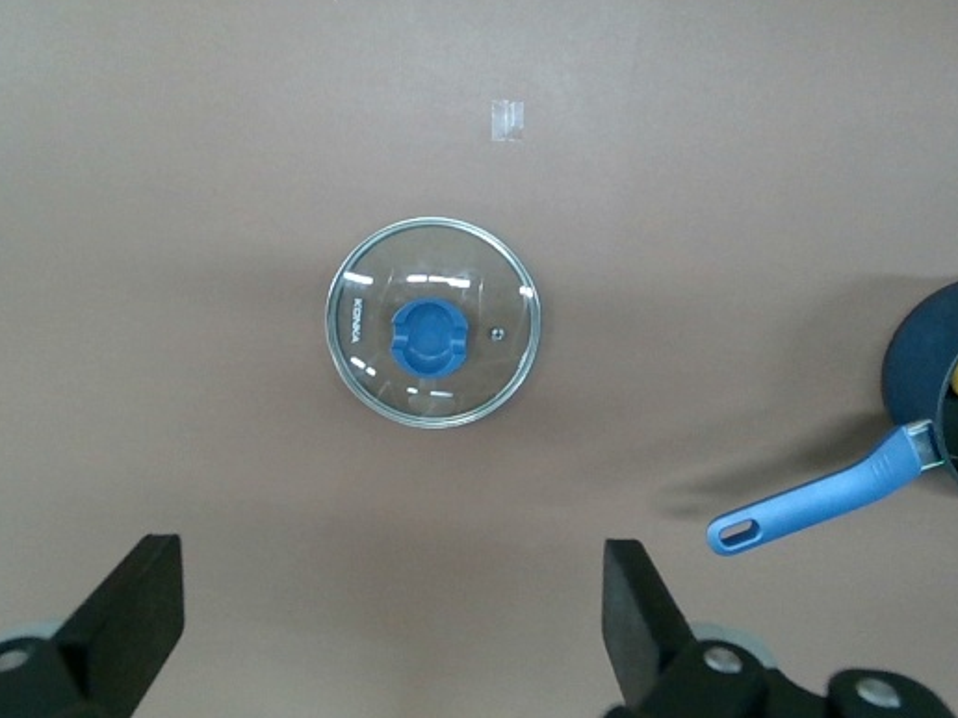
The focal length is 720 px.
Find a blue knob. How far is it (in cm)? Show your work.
Position in the image: (429, 338)
Edges: (430, 299), (430, 377)
Apparent span = 377 - 299 = 78 px
Physical span ≈ 5.8 cm
Distance = focal length × physical span / apparent span = 720 × 5.8 / 78 = 53.5 cm
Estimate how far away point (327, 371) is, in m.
0.591
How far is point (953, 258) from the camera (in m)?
0.548
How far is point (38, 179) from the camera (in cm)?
57.8
